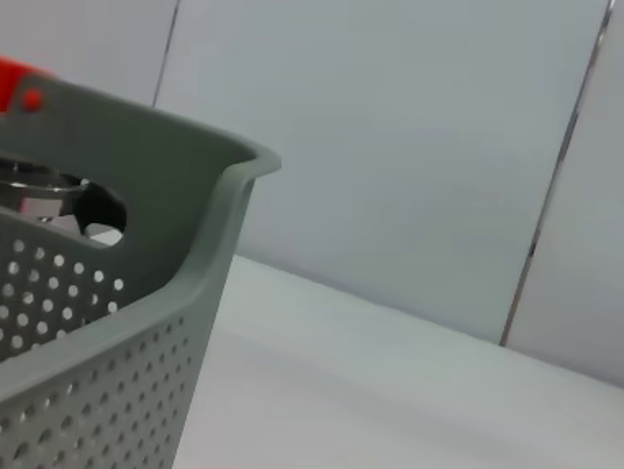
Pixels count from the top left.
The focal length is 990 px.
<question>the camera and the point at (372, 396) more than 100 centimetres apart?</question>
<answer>No.</answer>
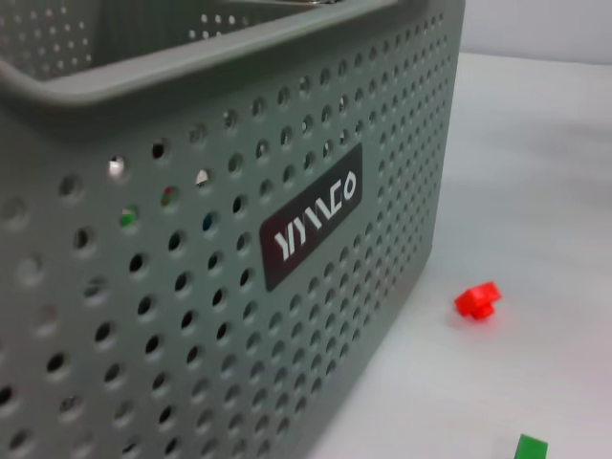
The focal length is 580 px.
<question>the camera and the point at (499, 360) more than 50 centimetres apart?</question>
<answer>No.</answer>
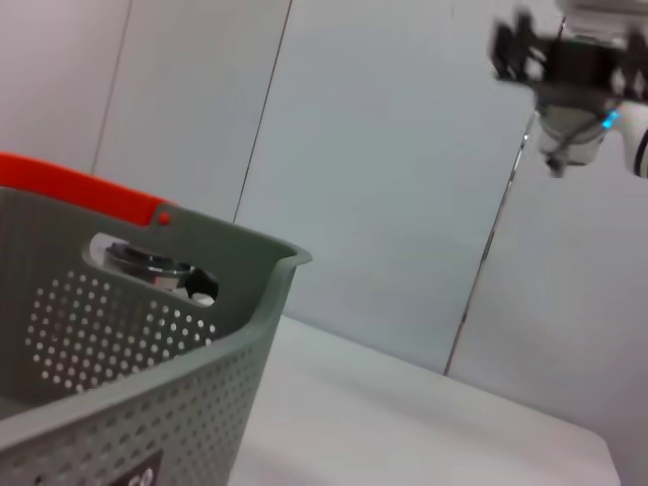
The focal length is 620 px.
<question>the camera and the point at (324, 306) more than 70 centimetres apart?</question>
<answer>Yes.</answer>
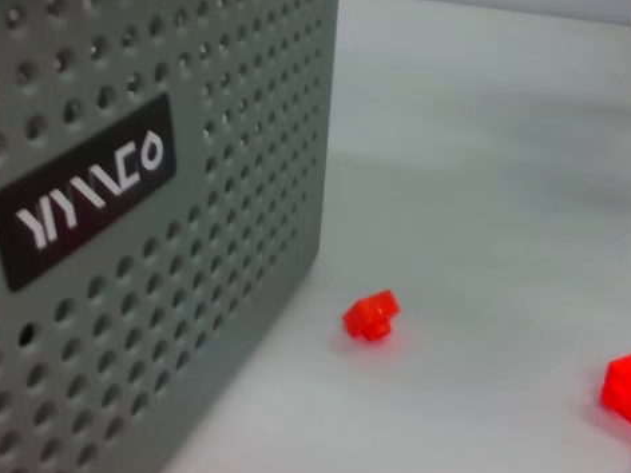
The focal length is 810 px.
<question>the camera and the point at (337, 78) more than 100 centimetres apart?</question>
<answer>No.</answer>
